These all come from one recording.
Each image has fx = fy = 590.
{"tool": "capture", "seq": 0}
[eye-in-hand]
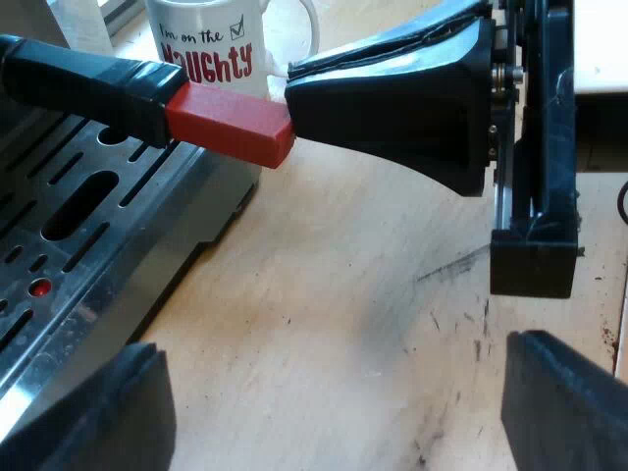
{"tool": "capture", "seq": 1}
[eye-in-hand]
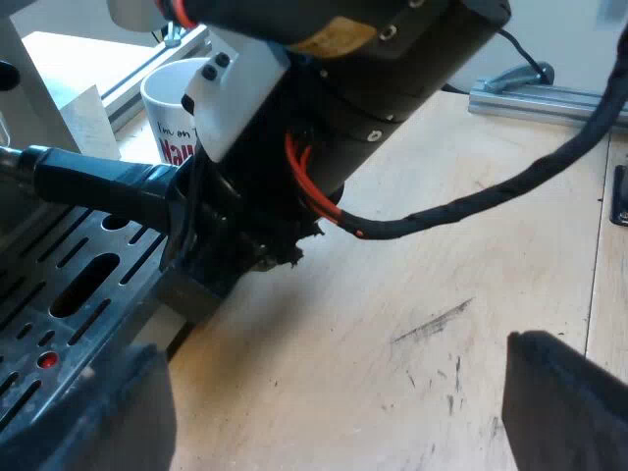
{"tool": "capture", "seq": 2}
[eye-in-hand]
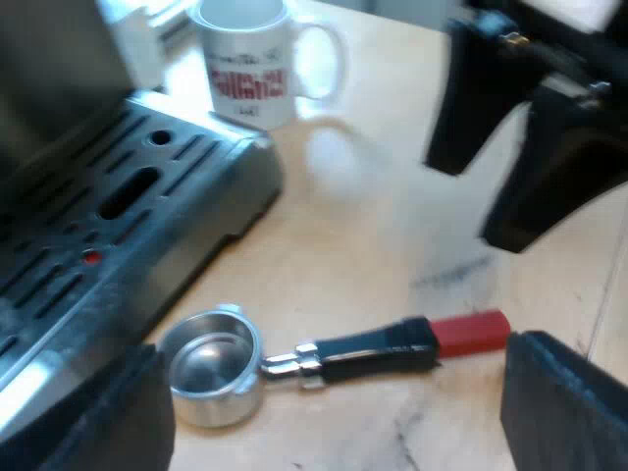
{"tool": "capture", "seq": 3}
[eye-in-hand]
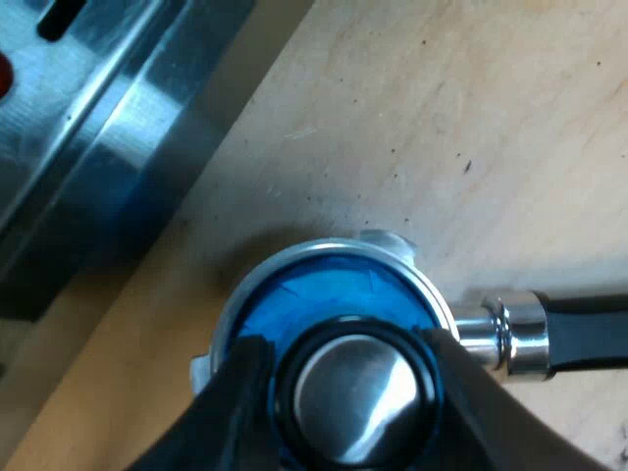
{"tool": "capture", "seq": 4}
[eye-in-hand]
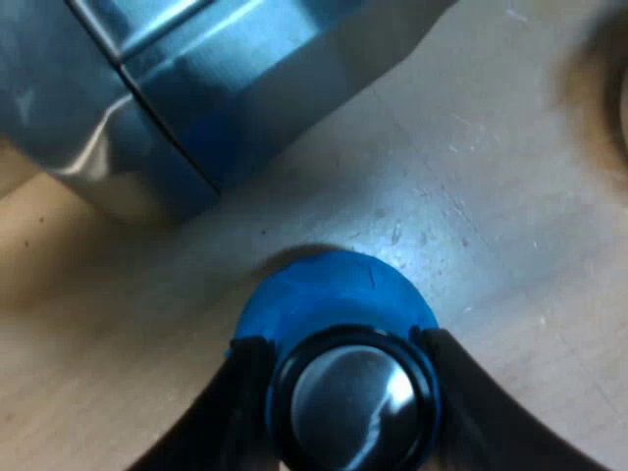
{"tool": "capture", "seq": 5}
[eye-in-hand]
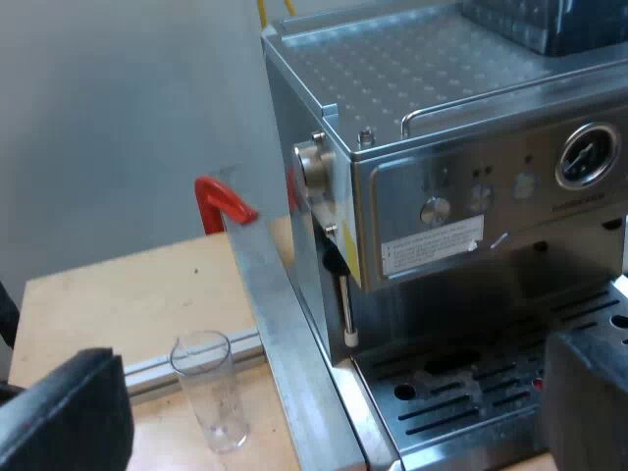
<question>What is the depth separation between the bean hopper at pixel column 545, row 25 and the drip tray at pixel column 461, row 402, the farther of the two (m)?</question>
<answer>Around 0.116 meters deeper.</answer>
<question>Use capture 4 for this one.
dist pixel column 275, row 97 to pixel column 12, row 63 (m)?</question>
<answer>0.045 meters or so.</answer>
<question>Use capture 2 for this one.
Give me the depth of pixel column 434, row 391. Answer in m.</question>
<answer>Looks like 0.356 meters.</answer>
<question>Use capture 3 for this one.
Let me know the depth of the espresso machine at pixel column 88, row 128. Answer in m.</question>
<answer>0.111 meters from the camera.</answer>
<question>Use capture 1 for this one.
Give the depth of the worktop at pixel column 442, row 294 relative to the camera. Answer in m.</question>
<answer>Estimated at 0.425 meters.</answer>
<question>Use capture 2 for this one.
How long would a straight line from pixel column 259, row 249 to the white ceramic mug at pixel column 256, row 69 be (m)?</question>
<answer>That's roughly 0.152 meters.</answer>
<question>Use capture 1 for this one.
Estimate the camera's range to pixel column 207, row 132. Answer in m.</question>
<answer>Maybe 0.217 meters.</answer>
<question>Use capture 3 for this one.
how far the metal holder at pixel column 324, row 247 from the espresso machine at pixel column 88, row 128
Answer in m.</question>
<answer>Just about 0.056 meters.</answer>
